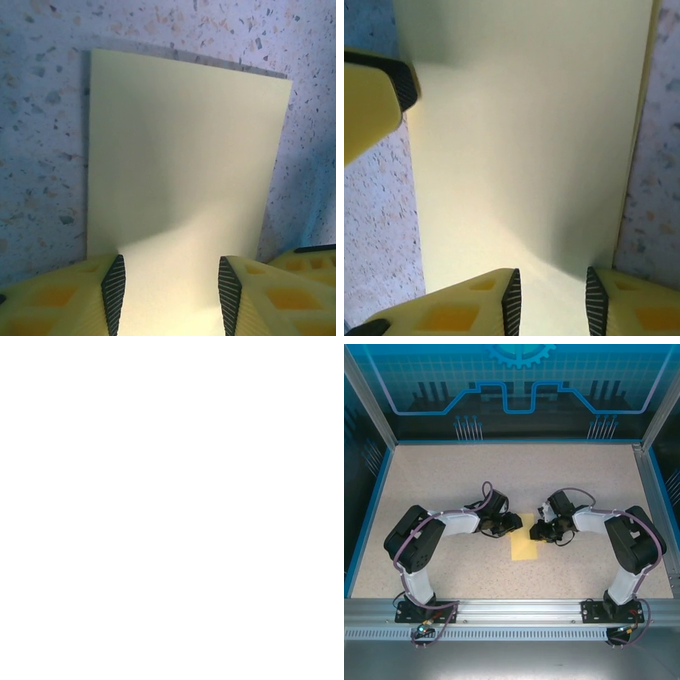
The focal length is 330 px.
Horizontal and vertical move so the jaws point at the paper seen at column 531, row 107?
Left 0.6cm; up 4.5cm.

